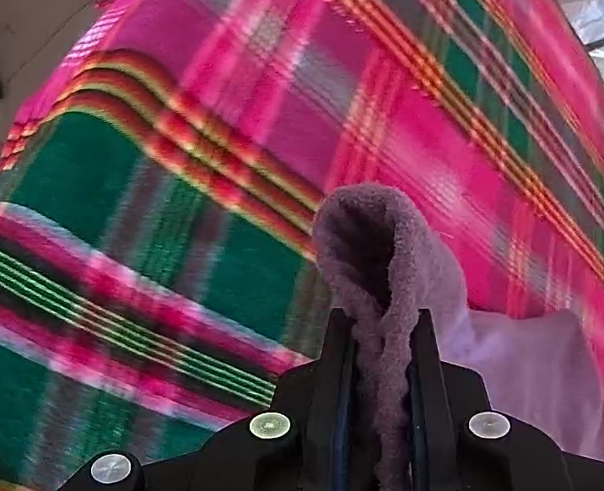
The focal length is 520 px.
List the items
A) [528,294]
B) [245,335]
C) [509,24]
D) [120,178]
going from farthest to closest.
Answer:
1. [509,24]
2. [528,294]
3. [245,335]
4. [120,178]

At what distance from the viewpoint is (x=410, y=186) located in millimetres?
261

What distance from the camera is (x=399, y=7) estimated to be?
0.280 metres

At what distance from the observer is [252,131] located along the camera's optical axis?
0.201 meters

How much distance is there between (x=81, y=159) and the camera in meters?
0.154

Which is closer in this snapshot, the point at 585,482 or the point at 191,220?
the point at 585,482

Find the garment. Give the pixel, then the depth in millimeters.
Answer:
(380, 250), 121 millimeters

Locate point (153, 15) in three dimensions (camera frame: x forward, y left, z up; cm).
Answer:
(17.8, 5.9, 8.4)

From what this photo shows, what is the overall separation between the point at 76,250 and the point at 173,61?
0.254ft

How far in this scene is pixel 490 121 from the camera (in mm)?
331

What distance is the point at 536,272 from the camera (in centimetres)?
34.1

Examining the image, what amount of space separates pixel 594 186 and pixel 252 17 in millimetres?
421

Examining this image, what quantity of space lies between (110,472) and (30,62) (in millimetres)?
901

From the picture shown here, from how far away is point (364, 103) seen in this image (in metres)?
0.248

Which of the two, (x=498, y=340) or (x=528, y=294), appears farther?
(x=528, y=294)

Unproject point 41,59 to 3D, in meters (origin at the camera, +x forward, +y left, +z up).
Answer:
(0.789, 0.469, 0.305)

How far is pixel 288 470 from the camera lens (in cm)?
7.7
